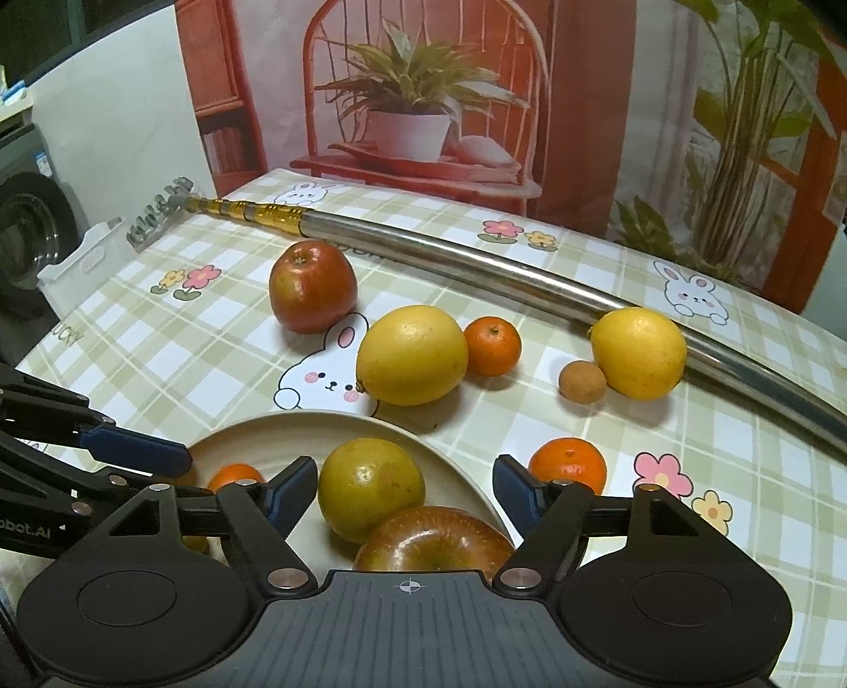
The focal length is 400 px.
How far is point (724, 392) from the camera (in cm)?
21.4
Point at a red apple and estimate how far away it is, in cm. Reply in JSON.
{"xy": [313, 286], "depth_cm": 24.3}
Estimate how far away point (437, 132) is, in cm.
52.9
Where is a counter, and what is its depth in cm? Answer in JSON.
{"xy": [211, 344], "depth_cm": 27.7}
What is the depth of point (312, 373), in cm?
25.1
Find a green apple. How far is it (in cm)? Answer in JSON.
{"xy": [370, 489], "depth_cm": 14.9}
